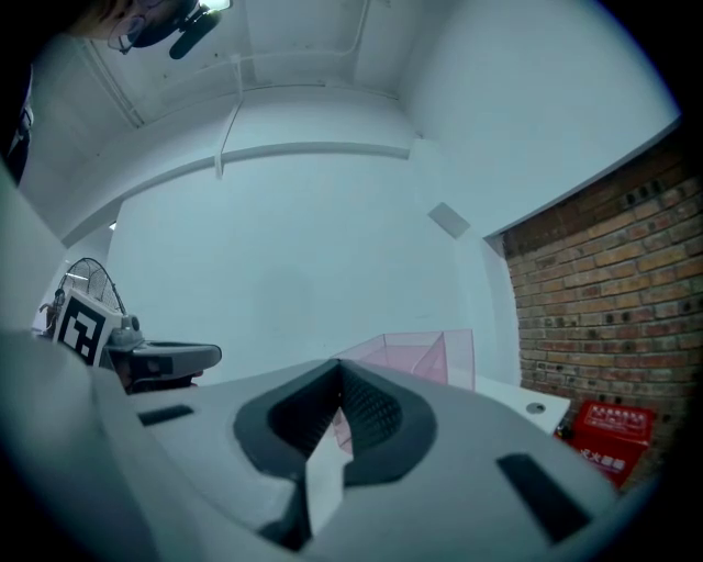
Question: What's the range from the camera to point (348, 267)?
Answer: around 76.0 centimetres

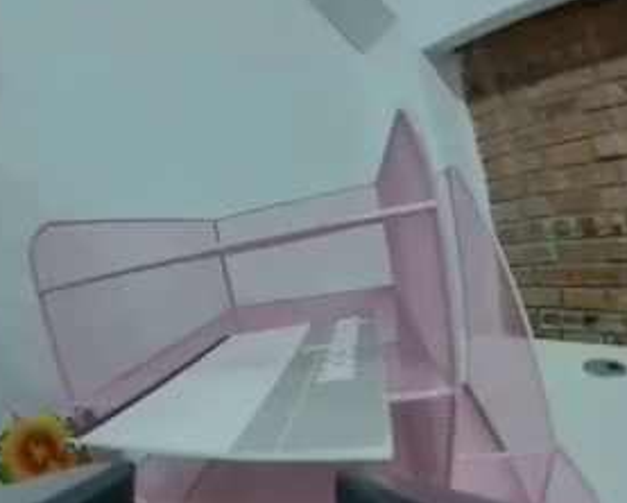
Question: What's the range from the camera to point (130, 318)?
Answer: around 24.8 centimetres

